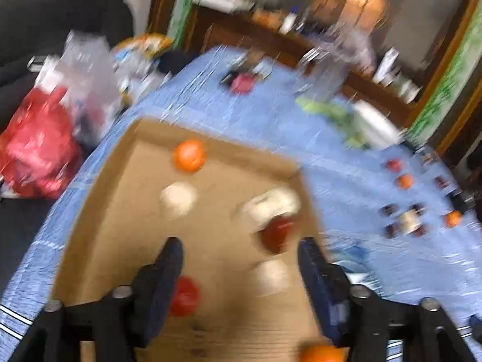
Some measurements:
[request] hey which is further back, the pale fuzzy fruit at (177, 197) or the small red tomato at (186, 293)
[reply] The farther one is the pale fuzzy fruit.
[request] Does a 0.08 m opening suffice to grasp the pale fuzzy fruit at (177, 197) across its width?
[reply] yes
